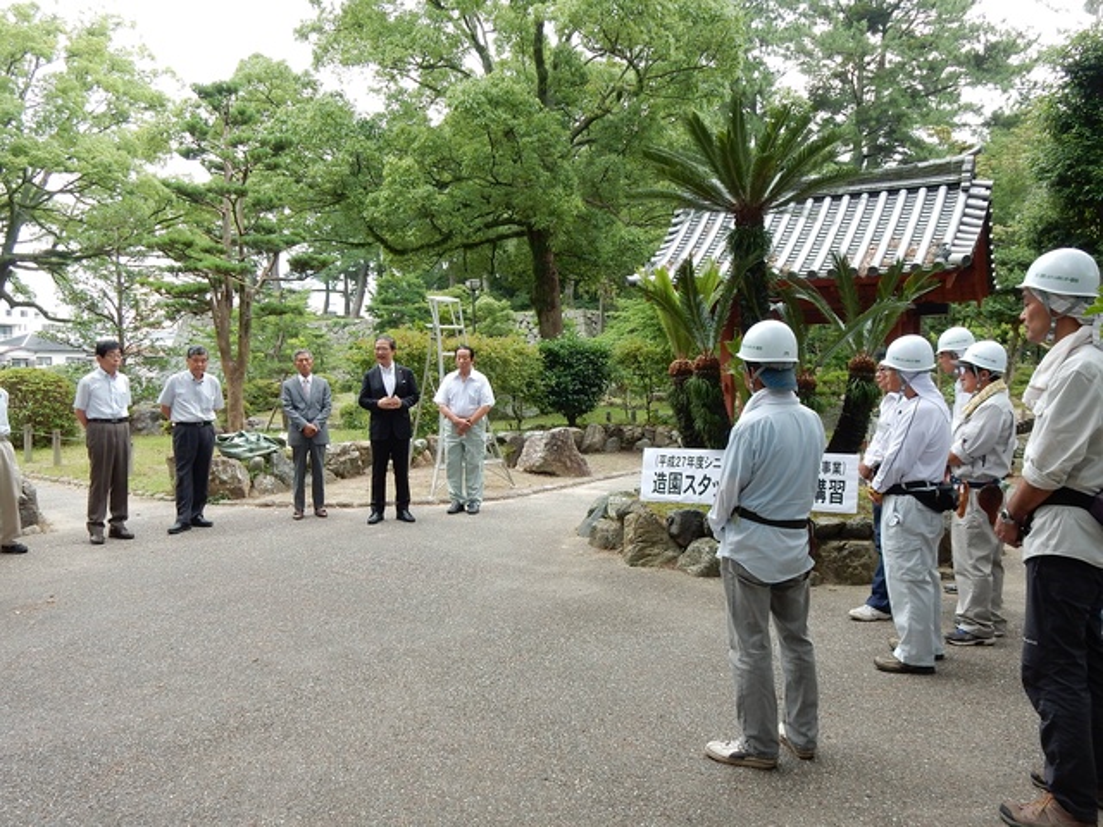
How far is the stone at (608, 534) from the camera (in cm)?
732.8
